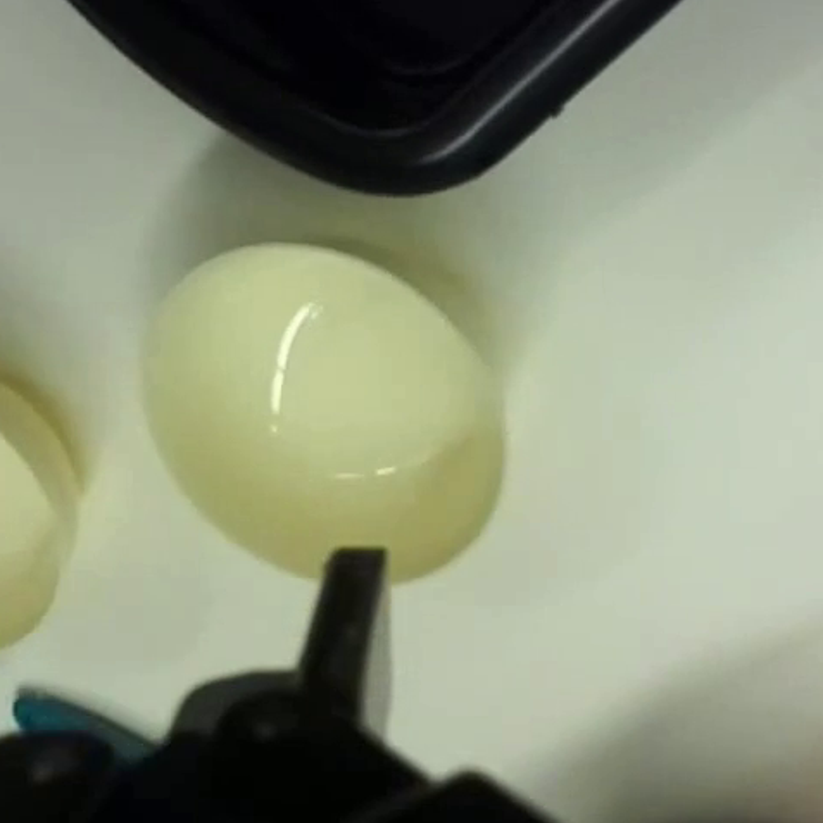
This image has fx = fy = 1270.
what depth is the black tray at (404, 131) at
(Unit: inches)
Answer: About 9.2 inches from the camera.
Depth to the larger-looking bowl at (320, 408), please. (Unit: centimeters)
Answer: It's 30.4 centimeters away.
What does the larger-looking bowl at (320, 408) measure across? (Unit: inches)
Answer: Close to 3.1 inches.
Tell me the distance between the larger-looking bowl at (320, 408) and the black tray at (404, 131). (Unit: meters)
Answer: Best guess: 0.089 meters.
